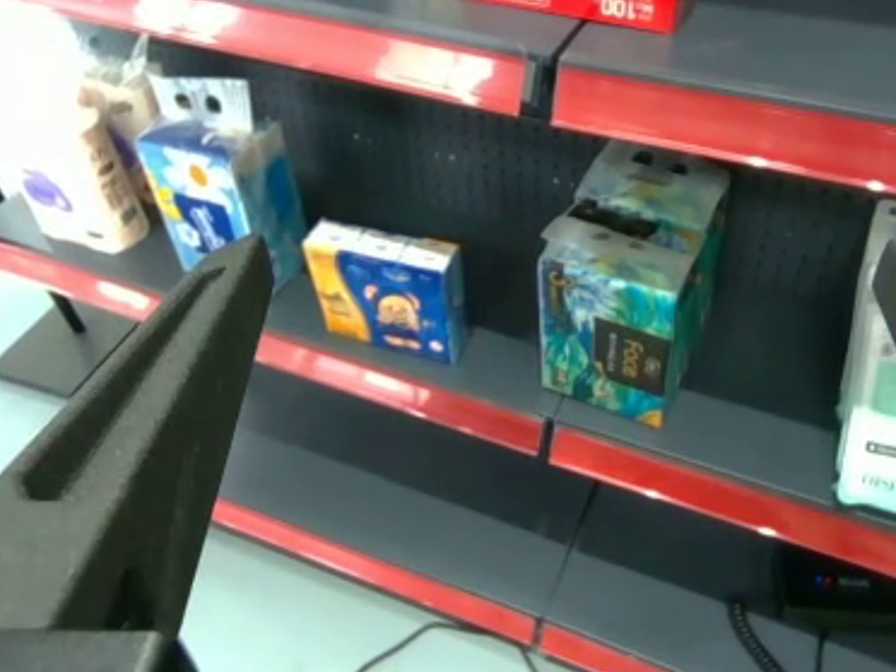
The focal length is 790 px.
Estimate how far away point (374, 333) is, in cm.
85.2
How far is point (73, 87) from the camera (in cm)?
90.9
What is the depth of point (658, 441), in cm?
78.1
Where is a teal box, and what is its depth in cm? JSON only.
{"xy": [222, 184], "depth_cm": 81.5}
